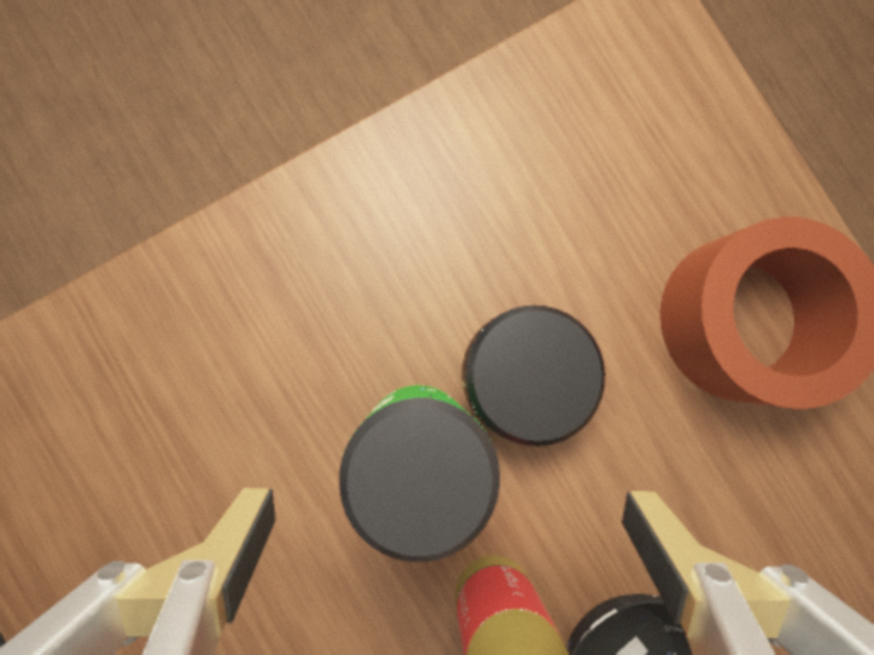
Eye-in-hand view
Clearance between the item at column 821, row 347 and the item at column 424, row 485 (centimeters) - 14.5cm
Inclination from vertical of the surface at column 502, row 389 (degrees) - 90°
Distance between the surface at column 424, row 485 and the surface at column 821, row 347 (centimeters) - 27.5cm
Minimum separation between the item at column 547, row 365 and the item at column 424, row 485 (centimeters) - 0.6cm
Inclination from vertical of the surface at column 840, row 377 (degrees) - 90°
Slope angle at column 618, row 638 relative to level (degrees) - 0°
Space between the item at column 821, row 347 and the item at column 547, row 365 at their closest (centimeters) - 5.6cm
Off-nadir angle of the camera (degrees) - 5°
